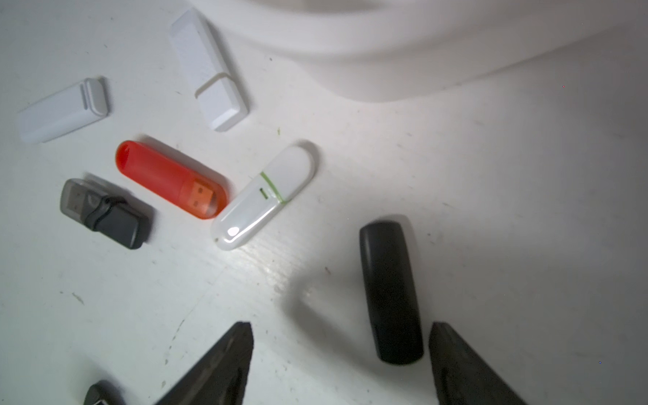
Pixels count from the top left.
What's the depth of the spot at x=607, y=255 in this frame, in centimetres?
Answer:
It's about 8.2 centimetres away.
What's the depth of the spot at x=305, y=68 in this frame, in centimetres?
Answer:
It's about 10.4 centimetres away.
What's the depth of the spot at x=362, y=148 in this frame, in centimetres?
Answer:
It's about 10.1 centimetres away.
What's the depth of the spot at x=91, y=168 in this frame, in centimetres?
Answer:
It's about 14.0 centimetres away.
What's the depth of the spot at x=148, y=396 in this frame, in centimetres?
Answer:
It's about 13.9 centimetres away.
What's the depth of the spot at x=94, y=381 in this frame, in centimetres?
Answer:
It's about 14.8 centimetres away.
